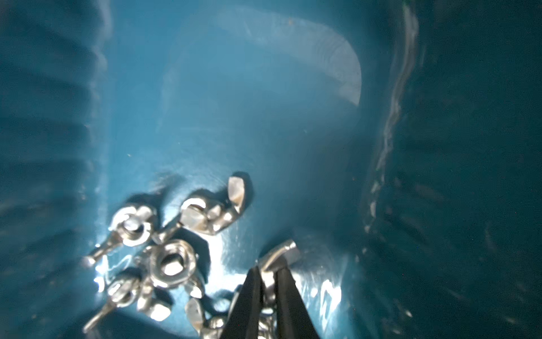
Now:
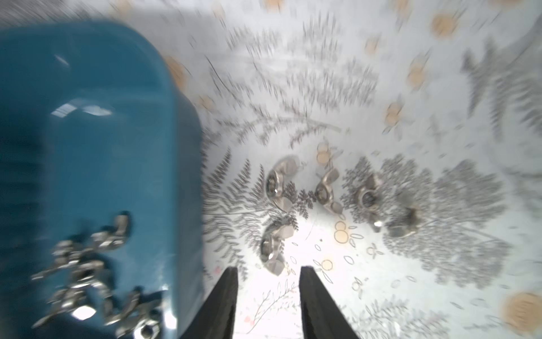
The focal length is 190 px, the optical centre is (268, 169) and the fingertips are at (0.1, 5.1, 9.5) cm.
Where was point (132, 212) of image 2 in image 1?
[256, 174]
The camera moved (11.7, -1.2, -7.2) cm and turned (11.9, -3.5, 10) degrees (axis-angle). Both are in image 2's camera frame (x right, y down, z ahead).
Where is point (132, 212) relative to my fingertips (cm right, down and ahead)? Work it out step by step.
Match in image 1: (256, 174)
Lens distortion: small
With the camera's turn undone = (256, 174) rotated by (-11.9, 3.5, -10) degrees = (272, 215)
Parallax in x = 272 - 132 = 140 px
Pixels from centre = 272 - 268 = 4 px
Depth = (focal length · move right - pixels from centre · move ahead) / parallax = (190 · 11.7 - 4 · (-7.2)) / 140 = (2223 - (-28.8)) / 140 = 2251.8 / 140 = 16.1 cm
Right of the camera ≈ -11.5 cm
Down from the camera ≈ 3.3 cm
From the fingertips = (right, down, depth) - fingertips = (-11.5, 3.3, 16.1) - (0.1, 5.1, 9.5) = (-11.6, -1.8, 6.6) cm
Would the fingertips close on that exact spot? no
